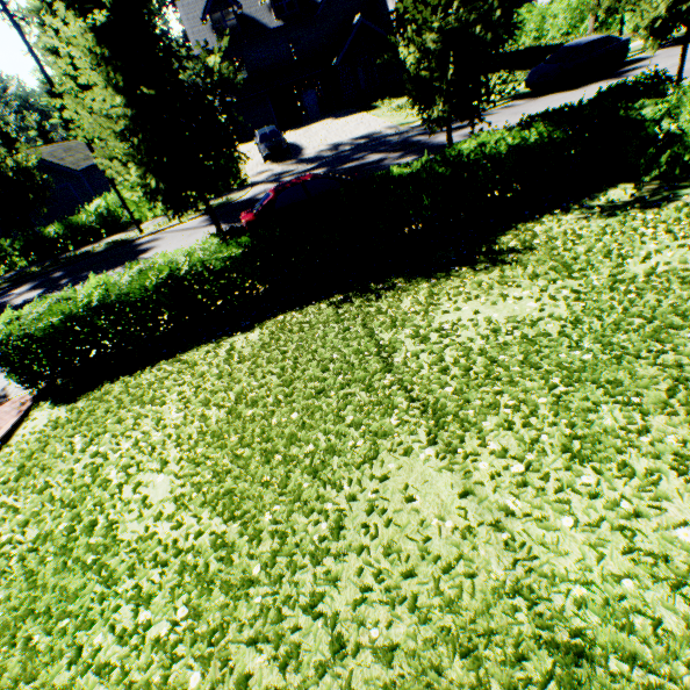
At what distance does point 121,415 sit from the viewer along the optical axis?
6.20m

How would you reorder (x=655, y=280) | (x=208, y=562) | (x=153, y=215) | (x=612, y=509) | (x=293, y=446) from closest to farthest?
(x=612, y=509), (x=208, y=562), (x=293, y=446), (x=655, y=280), (x=153, y=215)

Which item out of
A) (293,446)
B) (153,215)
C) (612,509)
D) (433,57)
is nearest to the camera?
(612,509)

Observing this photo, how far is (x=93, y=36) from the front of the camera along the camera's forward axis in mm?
6928

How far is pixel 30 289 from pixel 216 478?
1861cm

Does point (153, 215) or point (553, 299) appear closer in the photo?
point (553, 299)

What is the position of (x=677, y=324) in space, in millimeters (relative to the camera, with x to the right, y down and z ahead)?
(3662, -226, 4193)

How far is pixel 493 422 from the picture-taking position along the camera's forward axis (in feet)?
12.3

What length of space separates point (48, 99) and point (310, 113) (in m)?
52.1

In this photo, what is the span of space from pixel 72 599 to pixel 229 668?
205 centimetres

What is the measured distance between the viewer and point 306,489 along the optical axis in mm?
3603

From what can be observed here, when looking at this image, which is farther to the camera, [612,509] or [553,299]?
[553,299]

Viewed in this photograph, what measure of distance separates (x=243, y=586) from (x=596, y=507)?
9.10ft

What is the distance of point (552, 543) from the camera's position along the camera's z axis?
2.56 metres

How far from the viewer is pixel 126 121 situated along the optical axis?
8.12 m

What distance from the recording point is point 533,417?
3.64 meters

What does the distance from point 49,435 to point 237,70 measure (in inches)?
1369

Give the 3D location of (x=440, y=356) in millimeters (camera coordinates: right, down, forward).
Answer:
(1231, 141, 4836)

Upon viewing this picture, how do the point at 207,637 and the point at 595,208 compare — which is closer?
the point at 207,637

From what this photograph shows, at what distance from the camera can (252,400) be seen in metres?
5.40

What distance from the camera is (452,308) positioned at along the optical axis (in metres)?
5.94

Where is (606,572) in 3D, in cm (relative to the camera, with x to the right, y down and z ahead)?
(161, 139, 234)

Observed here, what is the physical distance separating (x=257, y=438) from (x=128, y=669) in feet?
7.56
